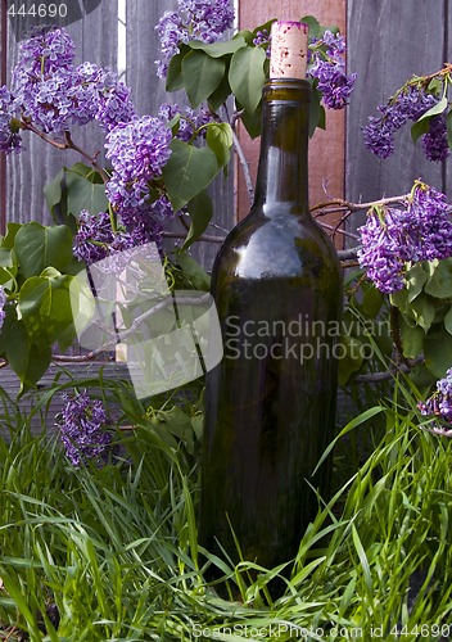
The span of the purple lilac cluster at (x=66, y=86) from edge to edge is 3.1 inches.
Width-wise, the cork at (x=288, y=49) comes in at 0.8 inches.
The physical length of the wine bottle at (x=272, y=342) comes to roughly 12.1 inches.
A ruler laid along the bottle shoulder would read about 2.5 inches.
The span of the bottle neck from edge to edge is 1.0 inches.
